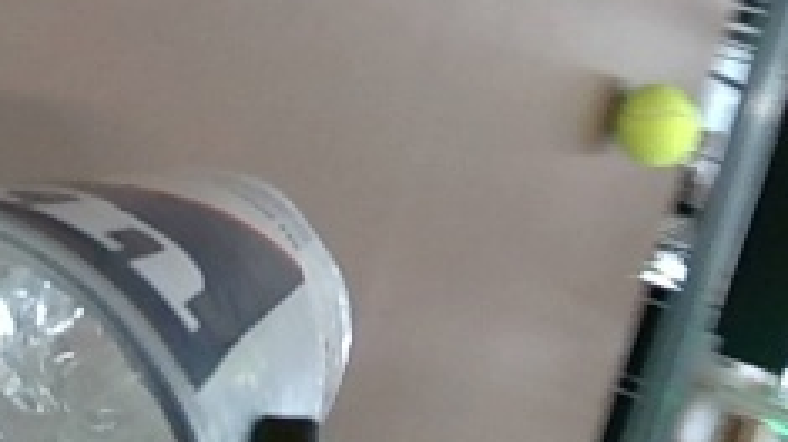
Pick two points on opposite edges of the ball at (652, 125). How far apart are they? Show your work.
True size ≈ 6.9 cm
Endpoints: (615, 125), (702, 125)
Apparent size = 702 - 615 = 87 px
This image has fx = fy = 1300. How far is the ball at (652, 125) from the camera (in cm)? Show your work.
Depth = focal length · true size / apparent size = 1300 · 6.9 / 87 = 103.1 cm
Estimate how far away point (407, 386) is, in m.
0.795
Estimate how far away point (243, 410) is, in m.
0.150
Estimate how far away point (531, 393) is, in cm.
108.6
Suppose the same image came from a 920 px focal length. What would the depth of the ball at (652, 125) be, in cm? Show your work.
Depth = focal length · true size / apparent size = 920 · 6.9 / 87 = 73.0 cm
